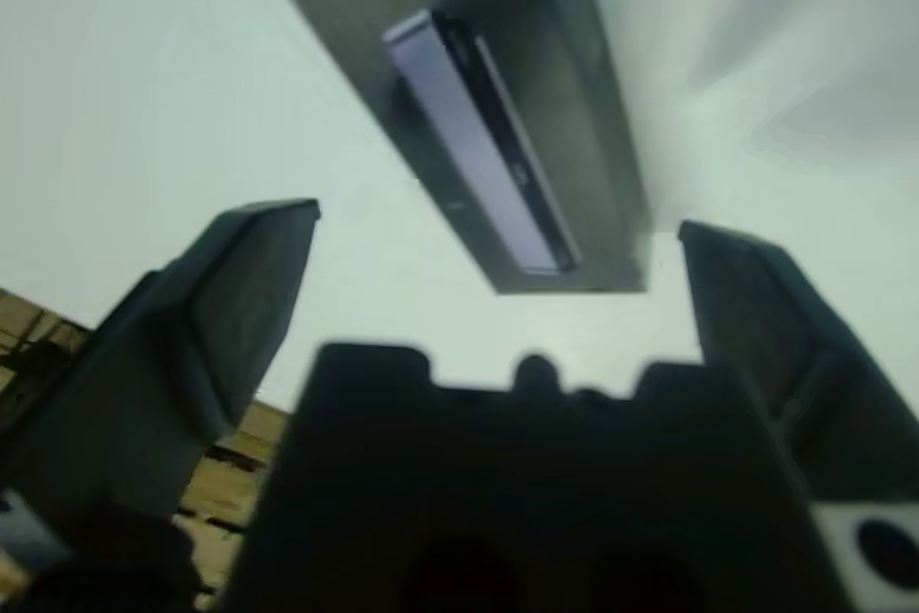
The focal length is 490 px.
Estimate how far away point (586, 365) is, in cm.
29.0
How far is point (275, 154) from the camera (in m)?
0.197
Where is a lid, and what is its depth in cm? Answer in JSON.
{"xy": [494, 59], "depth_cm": 10.6}
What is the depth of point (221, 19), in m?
0.150
